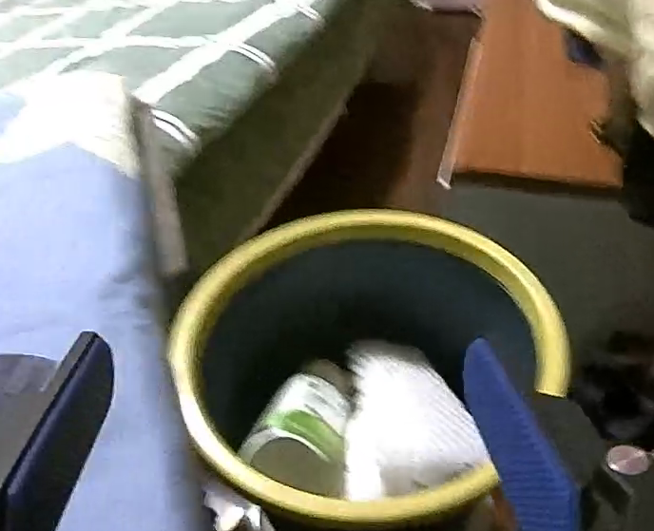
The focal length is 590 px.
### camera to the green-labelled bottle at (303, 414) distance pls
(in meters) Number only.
0.354

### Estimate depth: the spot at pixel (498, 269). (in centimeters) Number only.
37.2

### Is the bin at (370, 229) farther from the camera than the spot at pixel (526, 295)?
Yep

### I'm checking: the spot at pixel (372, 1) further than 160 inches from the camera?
Nope

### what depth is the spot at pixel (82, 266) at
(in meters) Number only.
0.323

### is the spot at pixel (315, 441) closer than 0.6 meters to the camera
Yep

